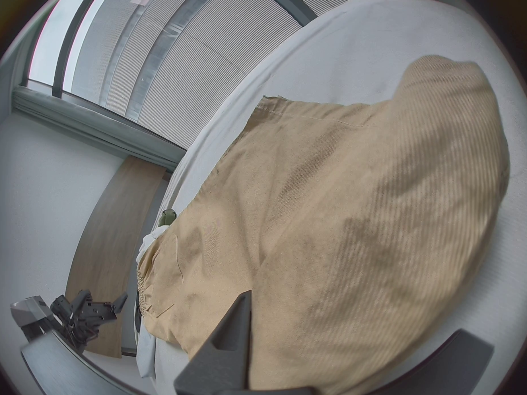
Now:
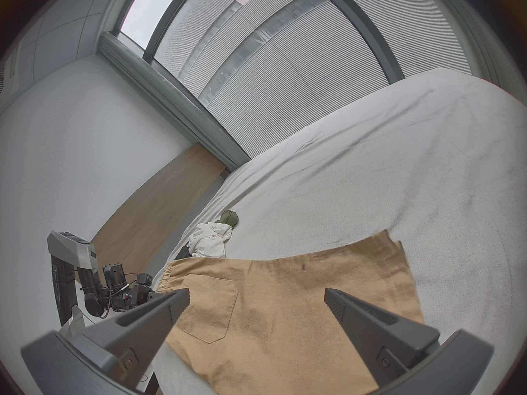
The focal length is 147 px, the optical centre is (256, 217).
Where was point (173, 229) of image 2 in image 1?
[134, 253]
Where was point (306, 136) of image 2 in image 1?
[228, 102]
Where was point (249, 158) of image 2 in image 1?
[185, 150]
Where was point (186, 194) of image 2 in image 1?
[134, 212]
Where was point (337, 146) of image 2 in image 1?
[251, 91]
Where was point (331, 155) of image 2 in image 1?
[246, 101]
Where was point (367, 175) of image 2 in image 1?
[281, 95]
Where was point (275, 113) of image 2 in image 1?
[195, 94]
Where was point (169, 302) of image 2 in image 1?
on the gripper
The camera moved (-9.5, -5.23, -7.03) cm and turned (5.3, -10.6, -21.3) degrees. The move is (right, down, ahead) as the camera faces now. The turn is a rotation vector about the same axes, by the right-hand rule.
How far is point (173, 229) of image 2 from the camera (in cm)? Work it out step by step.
In image 1: (134, 253)
Lens distortion: too large to triangulate
Depth by eye ~ 97.3 cm
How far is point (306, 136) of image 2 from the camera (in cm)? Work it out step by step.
In image 1: (228, 102)
Lens distortion: too large to triangulate
Depth by eye ~ 71.0 cm
